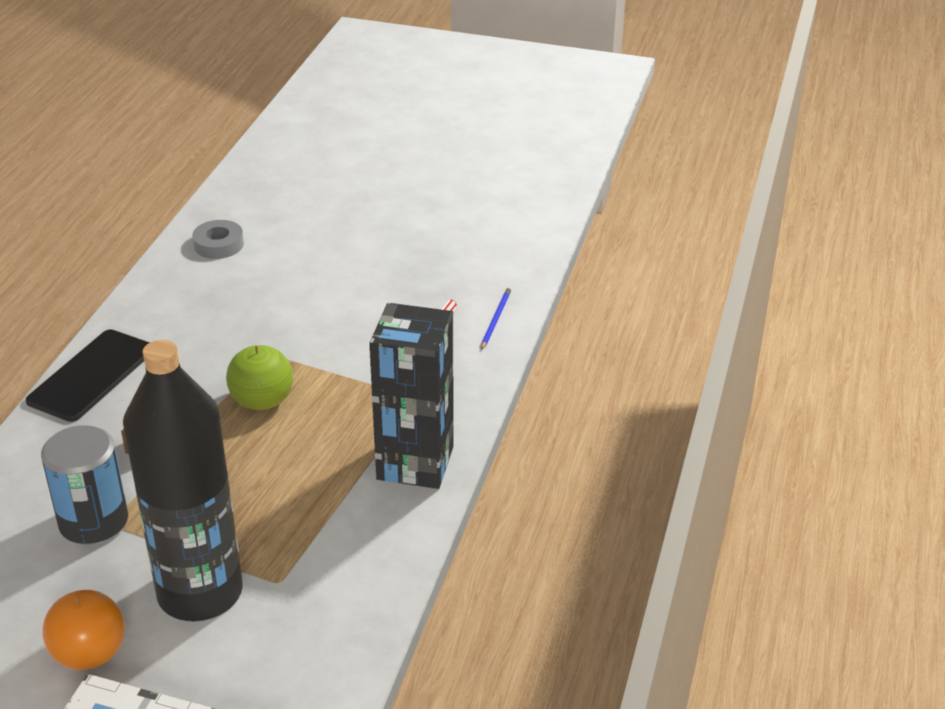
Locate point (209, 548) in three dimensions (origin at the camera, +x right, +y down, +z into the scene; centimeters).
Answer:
(-25.4, 18.7, 139.0)

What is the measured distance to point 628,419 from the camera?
2769mm

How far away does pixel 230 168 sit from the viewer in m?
2.133

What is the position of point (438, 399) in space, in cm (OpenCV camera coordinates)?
(-3.6, 4.7, 151.4)

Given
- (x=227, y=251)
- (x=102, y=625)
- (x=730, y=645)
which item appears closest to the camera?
(x=102, y=625)

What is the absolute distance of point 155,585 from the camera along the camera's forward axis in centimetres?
143.9

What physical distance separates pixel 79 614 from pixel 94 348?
49.9 centimetres

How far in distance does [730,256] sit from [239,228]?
5.004ft

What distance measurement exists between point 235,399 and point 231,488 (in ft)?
0.420

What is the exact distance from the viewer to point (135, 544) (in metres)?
1.527

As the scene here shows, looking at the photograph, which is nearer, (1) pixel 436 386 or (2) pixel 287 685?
(2) pixel 287 685

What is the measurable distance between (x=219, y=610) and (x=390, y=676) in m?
0.191

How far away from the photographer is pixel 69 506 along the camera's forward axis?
58.53 inches

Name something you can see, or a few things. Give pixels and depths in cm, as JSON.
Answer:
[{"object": "pen", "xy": [495, 317], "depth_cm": 183.3}, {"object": "phone", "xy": [88, 376], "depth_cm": 173.6}]

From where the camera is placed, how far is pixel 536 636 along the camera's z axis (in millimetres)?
2343

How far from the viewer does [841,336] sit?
9.766 feet

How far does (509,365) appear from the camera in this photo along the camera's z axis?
1768mm

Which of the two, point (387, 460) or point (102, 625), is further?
point (387, 460)
